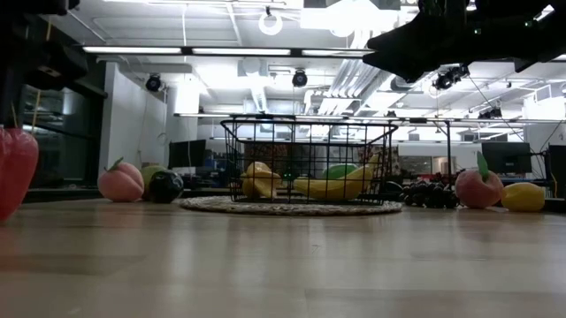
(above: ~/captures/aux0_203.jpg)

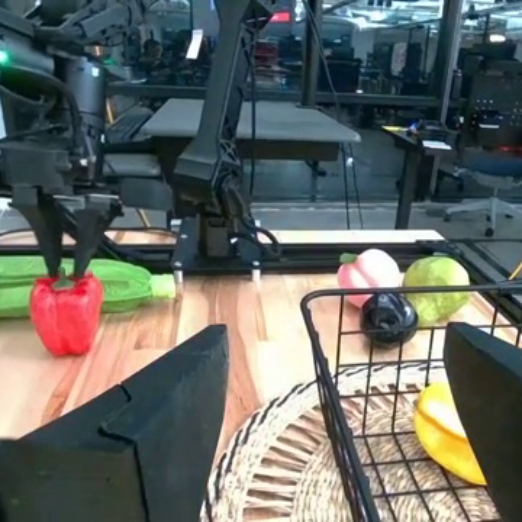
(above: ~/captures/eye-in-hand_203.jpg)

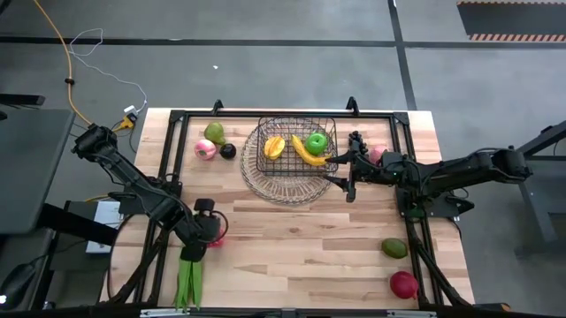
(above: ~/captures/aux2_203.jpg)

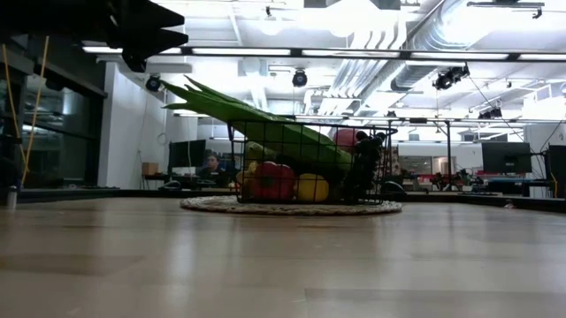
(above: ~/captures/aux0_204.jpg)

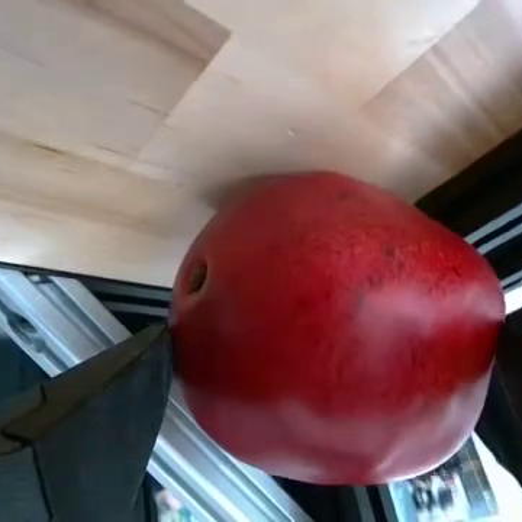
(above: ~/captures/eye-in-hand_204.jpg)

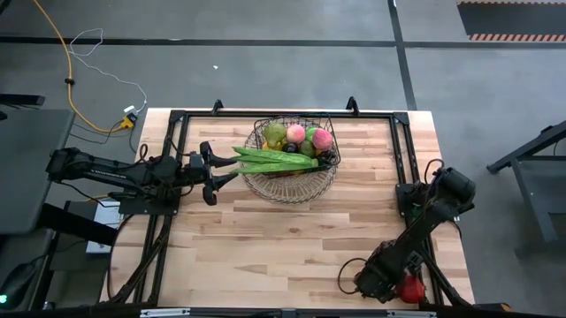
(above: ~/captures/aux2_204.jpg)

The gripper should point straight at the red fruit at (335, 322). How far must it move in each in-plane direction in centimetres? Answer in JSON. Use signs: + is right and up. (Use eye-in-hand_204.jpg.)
{"right_cm": -0.3, "up_cm": 1.1}

